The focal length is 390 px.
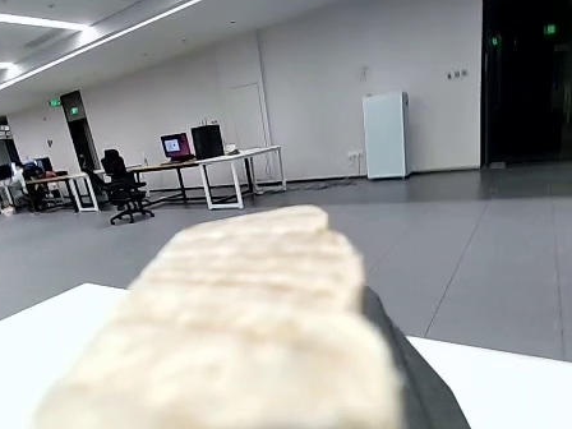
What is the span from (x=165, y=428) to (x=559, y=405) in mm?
378

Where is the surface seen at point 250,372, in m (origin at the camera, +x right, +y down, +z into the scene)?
(-0.006, 0.028, 0.067)

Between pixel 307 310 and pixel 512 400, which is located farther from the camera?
pixel 512 400

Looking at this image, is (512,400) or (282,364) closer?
(282,364)

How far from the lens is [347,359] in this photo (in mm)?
64

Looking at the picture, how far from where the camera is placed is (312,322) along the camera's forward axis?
69 millimetres

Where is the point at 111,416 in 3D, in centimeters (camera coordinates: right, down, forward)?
(-2.9, 3.3, 6.0)

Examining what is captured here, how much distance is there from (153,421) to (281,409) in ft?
0.068

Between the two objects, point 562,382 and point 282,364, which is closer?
point 282,364

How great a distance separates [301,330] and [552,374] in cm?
39.2

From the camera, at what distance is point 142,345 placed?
0.078 meters

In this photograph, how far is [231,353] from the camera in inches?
2.84

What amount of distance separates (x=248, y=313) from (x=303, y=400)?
0.077 feet

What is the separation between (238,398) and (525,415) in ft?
1.146

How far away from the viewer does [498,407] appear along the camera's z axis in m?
0.325

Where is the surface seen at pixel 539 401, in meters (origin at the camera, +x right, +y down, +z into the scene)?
(0.213, 0.158, 0.326)

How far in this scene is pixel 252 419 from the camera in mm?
57

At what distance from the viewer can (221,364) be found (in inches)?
2.77

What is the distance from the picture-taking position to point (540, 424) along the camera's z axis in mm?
302

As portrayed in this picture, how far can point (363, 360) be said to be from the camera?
0.064 meters

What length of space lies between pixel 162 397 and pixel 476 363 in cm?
40.0
